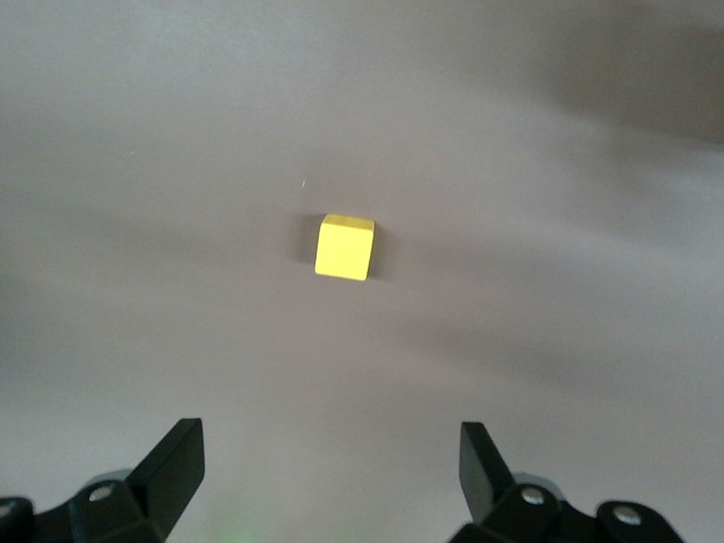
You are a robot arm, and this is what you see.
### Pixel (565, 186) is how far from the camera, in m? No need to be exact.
roughly 0.43 m

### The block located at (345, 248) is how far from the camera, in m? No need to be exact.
roughly 0.41 m

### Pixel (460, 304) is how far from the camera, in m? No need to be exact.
roughly 0.48 m

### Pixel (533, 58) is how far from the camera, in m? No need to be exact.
roughly 0.40 m

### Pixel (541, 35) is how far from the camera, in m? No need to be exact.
roughly 0.39 m

